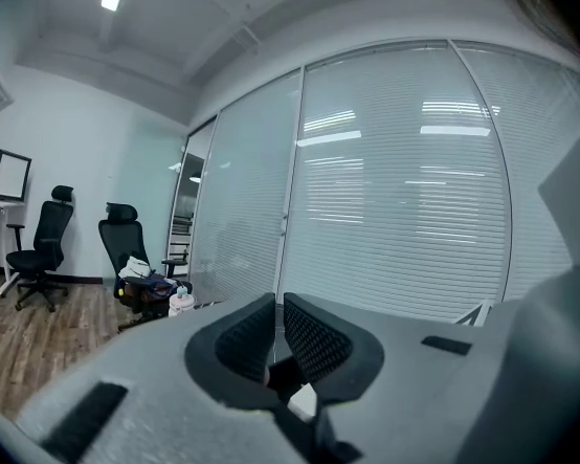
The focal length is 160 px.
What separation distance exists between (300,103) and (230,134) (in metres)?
0.77

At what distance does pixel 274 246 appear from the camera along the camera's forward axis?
0.91m

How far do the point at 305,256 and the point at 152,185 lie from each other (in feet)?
7.94

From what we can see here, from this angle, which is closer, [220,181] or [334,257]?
[334,257]

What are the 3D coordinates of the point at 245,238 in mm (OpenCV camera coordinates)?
(-302, 46, 1050)

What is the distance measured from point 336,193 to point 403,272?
0.47m

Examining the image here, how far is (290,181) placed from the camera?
87.7 cm

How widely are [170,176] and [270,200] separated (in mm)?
2109

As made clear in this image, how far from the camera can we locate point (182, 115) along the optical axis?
6.138 ft

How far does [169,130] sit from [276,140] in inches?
86.00

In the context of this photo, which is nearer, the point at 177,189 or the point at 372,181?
the point at 372,181

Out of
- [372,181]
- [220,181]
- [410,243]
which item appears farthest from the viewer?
[220,181]

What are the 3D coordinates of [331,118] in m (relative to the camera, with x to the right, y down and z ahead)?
(0.253, -0.654, 0.777)

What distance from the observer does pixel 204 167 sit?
4.829 ft

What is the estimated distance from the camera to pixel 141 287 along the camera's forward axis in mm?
801

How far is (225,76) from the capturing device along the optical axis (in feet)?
5.15

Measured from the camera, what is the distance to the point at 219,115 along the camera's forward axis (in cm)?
145.7

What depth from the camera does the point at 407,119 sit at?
1.877 ft

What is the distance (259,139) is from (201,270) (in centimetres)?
126.7

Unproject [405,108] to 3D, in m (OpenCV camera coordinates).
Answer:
(0.610, -0.611, 0.570)

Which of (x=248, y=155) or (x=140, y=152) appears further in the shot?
(x=140, y=152)

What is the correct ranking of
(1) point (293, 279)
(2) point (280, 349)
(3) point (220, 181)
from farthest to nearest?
(3) point (220, 181) → (1) point (293, 279) → (2) point (280, 349)

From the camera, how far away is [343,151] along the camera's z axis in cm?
74.1
